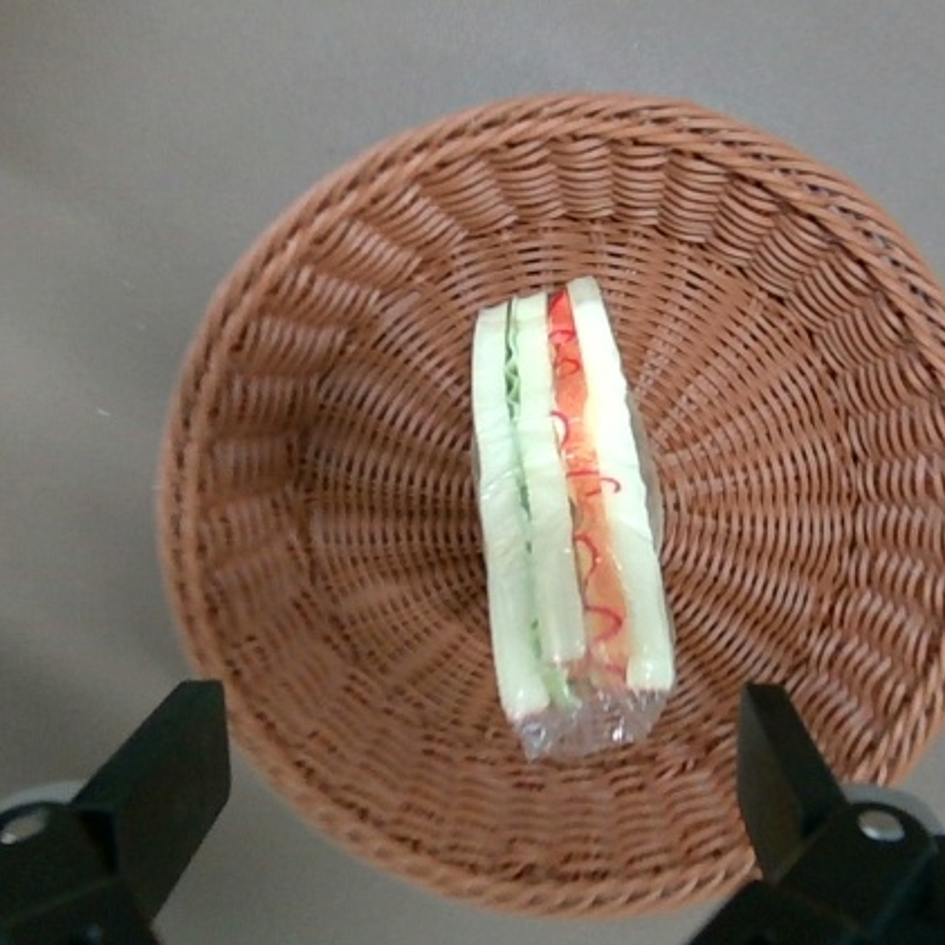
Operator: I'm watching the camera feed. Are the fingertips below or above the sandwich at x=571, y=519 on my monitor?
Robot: Below
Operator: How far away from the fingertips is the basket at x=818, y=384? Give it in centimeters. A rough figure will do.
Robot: 21 centimeters
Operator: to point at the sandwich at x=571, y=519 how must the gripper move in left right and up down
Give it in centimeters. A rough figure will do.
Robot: Right by 2 centimeters, then up by 1 centimeter
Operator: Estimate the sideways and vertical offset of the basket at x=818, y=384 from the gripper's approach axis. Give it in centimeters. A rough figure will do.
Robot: Right by 11 centimeters, then up by 4 centimeters
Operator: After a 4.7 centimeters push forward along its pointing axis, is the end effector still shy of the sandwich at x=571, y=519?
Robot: Yes
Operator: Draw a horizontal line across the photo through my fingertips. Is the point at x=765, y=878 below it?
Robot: Yes
